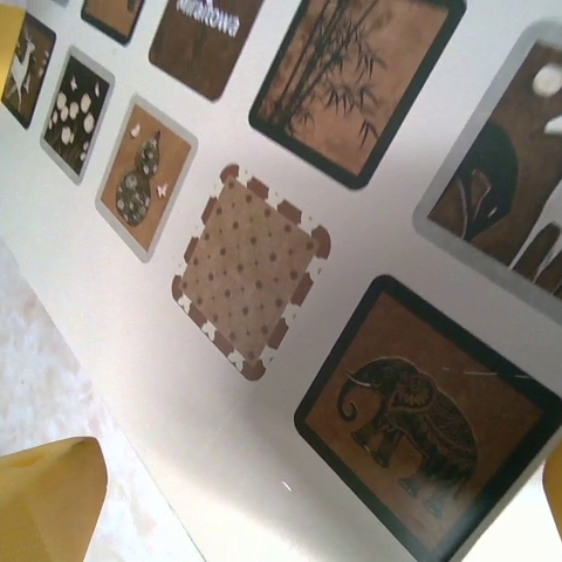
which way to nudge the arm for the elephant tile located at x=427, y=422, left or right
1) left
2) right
2
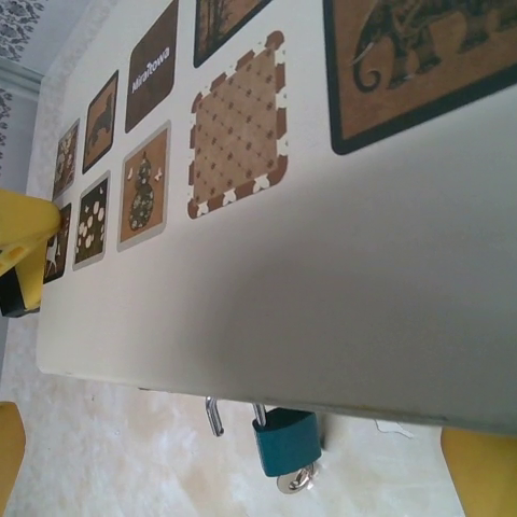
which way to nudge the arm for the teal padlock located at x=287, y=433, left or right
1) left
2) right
2
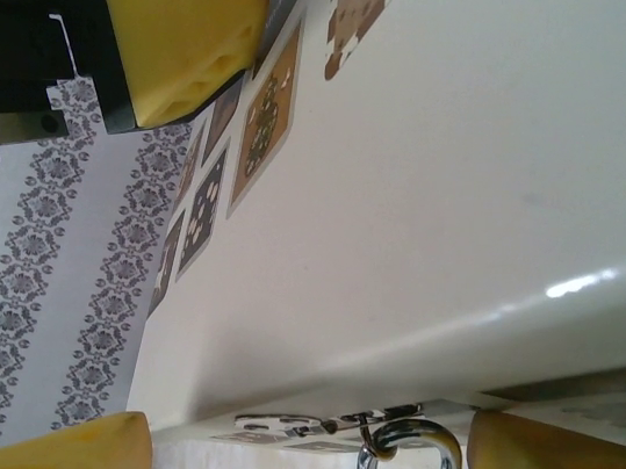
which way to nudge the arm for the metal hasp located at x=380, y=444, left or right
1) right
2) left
1
